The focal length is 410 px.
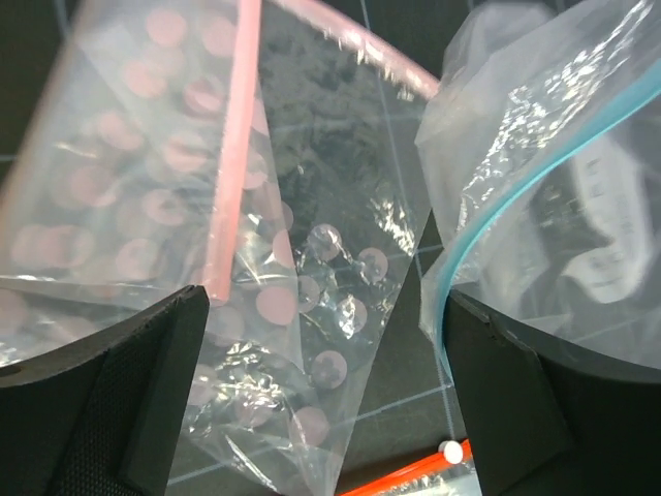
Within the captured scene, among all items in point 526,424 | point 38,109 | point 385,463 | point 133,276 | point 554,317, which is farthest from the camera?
point 554,317

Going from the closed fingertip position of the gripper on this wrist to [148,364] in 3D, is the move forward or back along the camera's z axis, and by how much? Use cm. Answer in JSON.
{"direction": "back", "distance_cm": 4.7}

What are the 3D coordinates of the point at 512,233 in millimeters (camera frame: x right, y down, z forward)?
(156, -15, 349)

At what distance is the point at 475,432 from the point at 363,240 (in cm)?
19.6

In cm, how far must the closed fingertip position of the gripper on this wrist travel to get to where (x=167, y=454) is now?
6.8

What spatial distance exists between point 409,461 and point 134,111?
0.308 meters

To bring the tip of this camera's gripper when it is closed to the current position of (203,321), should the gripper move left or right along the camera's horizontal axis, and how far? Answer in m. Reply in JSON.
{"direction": "left", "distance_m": 0.044}

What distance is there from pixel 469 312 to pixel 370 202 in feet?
0.636

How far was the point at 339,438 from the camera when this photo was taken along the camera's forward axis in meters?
0.283

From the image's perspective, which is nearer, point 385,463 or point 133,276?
point 133,276

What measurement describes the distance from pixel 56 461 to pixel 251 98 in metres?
0.235

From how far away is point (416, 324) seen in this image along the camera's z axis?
1.022ft

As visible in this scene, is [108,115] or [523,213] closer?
[108,115]

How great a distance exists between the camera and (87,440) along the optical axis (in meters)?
0.076

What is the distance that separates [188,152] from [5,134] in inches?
4.14

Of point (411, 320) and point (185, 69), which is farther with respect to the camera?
point (411, 320)

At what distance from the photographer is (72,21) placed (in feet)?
0.831

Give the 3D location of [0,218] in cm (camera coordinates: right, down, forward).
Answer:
(-16.7, -1.6, 20.2)

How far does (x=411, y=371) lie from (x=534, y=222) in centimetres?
17.3

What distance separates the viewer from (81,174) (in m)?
0.228

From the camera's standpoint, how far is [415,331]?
31.1cm

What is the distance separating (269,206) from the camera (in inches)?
10.35

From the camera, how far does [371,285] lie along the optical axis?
30.1 centimetres

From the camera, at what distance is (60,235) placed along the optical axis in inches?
8.39

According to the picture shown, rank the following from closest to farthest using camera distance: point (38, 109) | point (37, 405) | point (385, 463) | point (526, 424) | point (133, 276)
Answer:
point (37, 405), point (526, 424), point (133, 276), point (38, 109), point (385, 463)

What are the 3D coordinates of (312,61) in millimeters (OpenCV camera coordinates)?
(-14, -140, 301)

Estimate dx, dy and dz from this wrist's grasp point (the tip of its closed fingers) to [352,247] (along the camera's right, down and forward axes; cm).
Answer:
(1.9, -2.0, 14.9)
